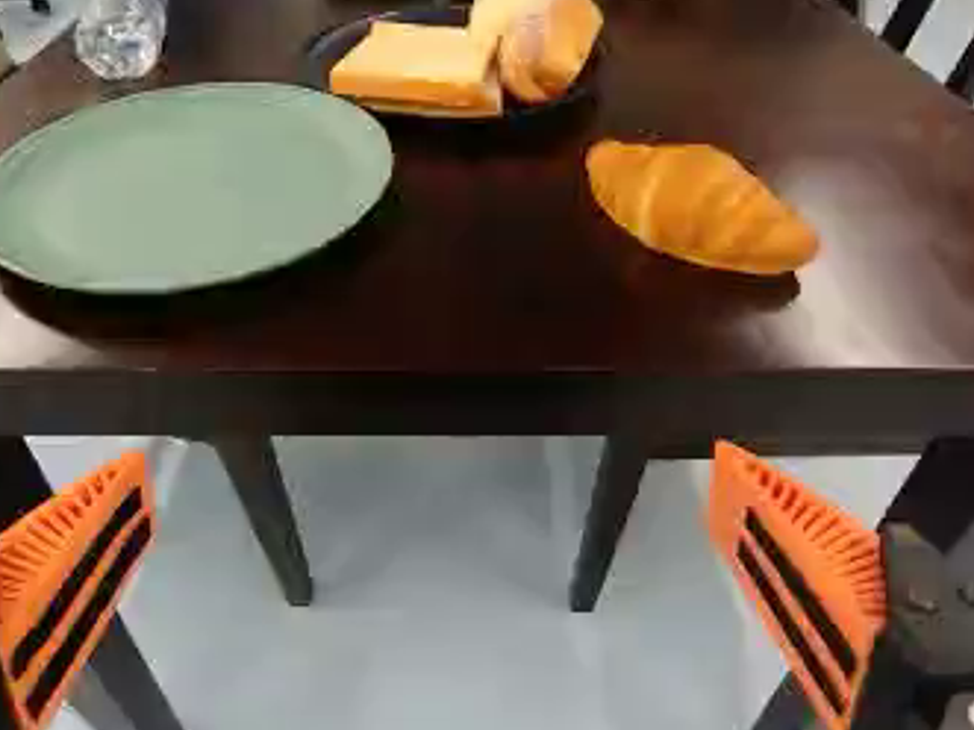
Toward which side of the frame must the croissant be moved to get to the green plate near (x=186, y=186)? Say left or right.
left
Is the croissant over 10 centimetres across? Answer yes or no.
No
